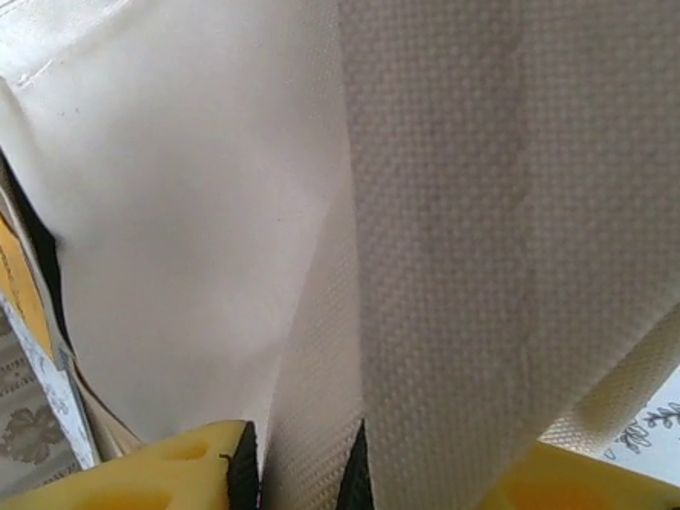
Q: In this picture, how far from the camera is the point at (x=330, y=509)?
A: about 73 mm
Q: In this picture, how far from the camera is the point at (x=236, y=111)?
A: about 158 mm
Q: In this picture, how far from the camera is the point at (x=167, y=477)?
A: about 73 mm
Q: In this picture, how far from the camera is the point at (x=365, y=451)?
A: about 66 mm
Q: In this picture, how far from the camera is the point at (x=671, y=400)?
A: about 115 mm
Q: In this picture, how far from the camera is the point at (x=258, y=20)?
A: about 138 mm
